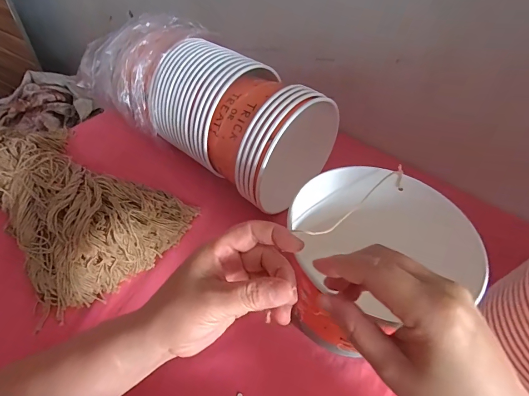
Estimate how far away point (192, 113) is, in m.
0.421
